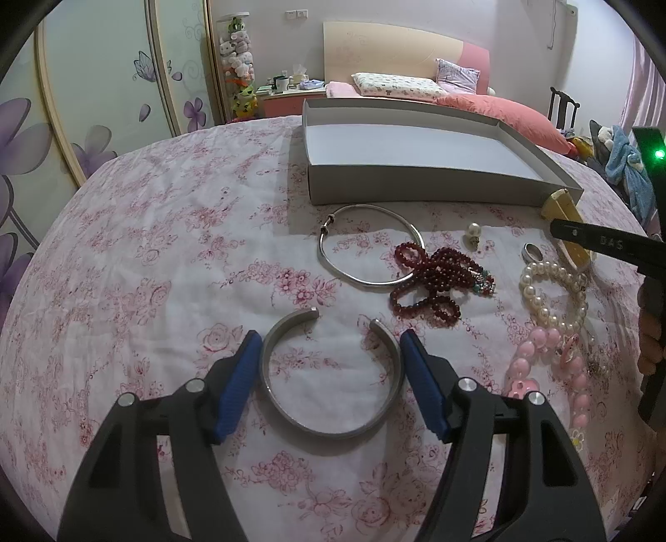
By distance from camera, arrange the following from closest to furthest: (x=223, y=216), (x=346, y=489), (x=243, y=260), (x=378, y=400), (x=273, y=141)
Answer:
(x=346, y=489), (x=378, y=400), (x=243, y=260), (x=223, y=216), (x=273, y=141)

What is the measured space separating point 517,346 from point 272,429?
0.14m

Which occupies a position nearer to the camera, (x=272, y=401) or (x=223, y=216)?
(x=272, y=401)

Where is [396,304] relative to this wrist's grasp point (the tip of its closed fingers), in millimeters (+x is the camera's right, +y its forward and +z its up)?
(35, 4, 17)

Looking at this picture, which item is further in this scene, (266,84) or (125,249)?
(266,84)

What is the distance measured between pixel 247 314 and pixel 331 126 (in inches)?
10.58

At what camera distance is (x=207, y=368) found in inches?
4.40

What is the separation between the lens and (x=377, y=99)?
29.4 centimetres

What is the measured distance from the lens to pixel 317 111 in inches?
11.58

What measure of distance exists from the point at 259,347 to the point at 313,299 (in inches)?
1.61

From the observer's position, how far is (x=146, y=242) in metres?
0.17

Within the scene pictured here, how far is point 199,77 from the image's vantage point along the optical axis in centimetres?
121.2

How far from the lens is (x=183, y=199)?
0.20m

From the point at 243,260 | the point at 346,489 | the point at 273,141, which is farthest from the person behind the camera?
the point at 273,141

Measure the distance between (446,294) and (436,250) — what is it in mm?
35

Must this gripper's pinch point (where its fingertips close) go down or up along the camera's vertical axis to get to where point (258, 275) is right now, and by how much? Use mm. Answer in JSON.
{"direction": "up", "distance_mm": 33}

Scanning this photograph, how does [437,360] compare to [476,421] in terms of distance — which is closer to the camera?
[476,421]

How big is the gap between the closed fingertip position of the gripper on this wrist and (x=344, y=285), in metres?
0.03

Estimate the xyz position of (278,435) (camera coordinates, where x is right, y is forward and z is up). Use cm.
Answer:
(-2.4, 9.5, -7.2)

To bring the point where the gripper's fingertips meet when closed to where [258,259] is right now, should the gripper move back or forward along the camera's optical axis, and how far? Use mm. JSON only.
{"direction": "forward", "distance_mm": 26}

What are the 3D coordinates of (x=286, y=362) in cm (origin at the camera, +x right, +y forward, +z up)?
(-2.2, 11.7, -4.4)

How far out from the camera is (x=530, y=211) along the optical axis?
0.20 meters

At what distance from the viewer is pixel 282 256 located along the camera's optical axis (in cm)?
15.8

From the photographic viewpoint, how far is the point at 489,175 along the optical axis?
17.1cm

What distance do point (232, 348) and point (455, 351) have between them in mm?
115

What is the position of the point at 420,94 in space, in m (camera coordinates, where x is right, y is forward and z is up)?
(0.597, 1.353, 1.196)

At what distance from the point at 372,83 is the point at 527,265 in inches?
68.34
